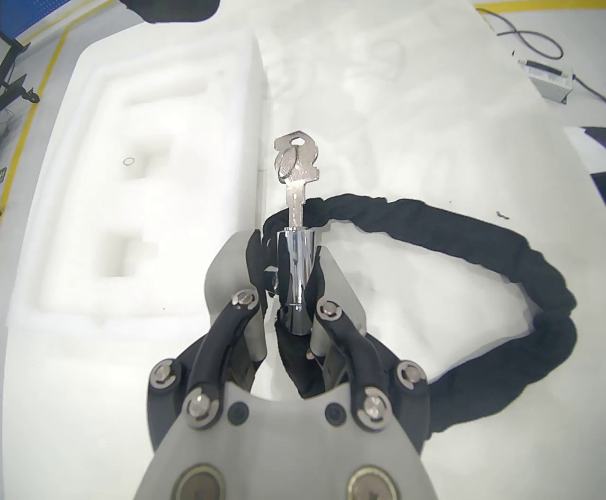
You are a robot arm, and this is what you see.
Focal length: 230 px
Estimate how far from the lens the key located at (298, 161) is. Give it in centimeters. -> 11.8
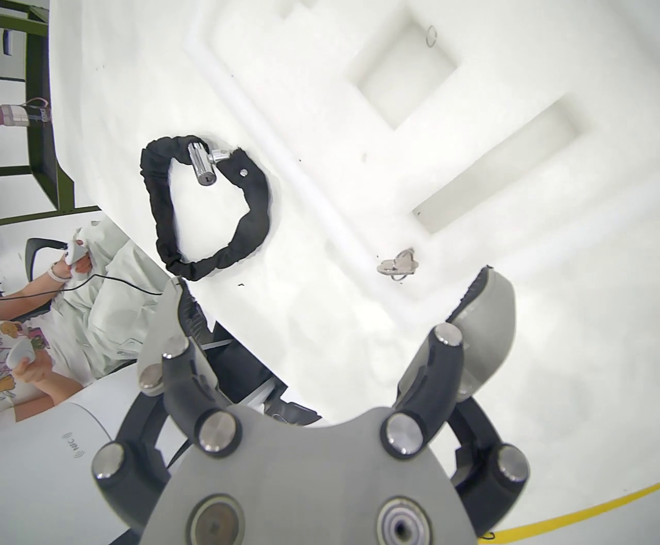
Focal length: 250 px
Estimate how far from the lens the white foam tray located at (319, 62) is. Give it in centimeters. -> 16.1
